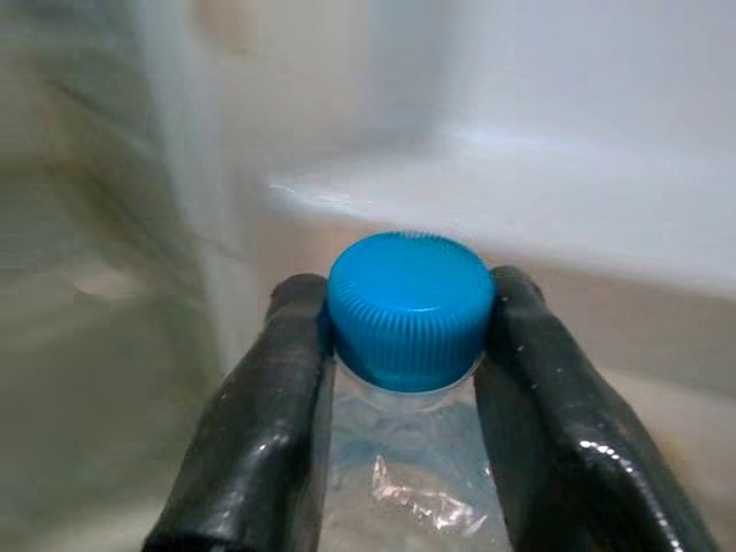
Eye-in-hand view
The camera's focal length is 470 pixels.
Operator: I'd like the distance from the camera to the blue cap at x=411, y=307. (in inches)
Robot: 3.0
Operator: I'd like the distance from the camera to the point at x=167, y=122. (in inches)
Robot: 12.1
Operator: I'd like the distance from the camera to the point at x=562, y=401. (in inches)
Robot: 2.4
Operator: I'd like the distance from the camera to the point at x=418, y=78. (in inches)
Robot: 7.1
Operator: I'd like the distance from the camera to the point at x=599, y=383. (in inches)
Robot: 2.5
Operator: I'd like the distance from the camera to the point at x=464, y=336. (in inches)
Robot: 3.0
